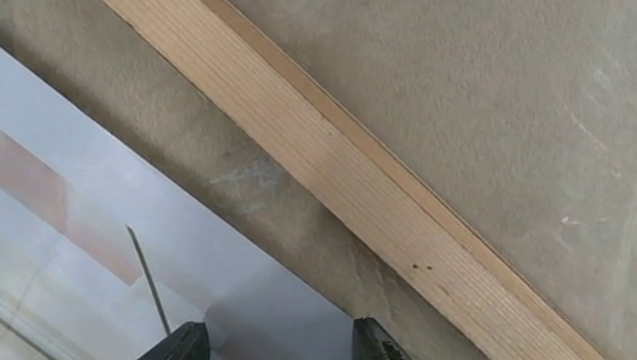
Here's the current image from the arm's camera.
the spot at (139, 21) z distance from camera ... 136 millimetres.
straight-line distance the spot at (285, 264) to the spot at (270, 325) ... 16 millimetres.
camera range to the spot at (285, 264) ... 155 millimetres.
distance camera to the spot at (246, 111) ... 136 millimetres.
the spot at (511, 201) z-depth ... 155 millimetres.
